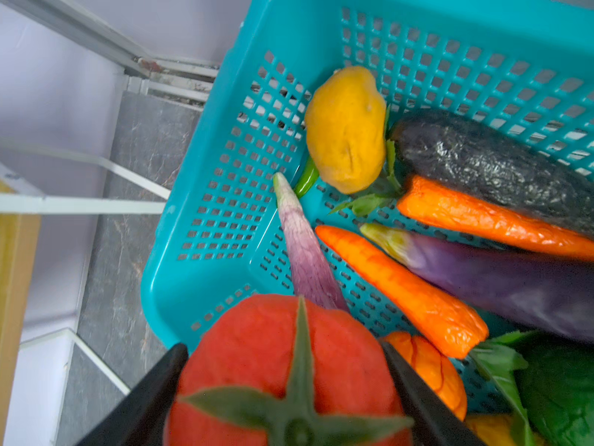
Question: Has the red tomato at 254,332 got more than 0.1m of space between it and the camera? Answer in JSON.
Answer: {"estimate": false}

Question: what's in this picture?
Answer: A gripper holding a red tomato over a teal perforated basket of assorted vegetables.

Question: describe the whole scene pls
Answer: Dark gripper fingers hold a red tomato with a green calyx in the foreground. Below it is a teal plastic basket with carrots, purple eggplant-like vegetables, a yellow fruit or vegetable, a dark bumpy one and some leafy green produce. To the left of the basket there are white metal bars and a grey floor.

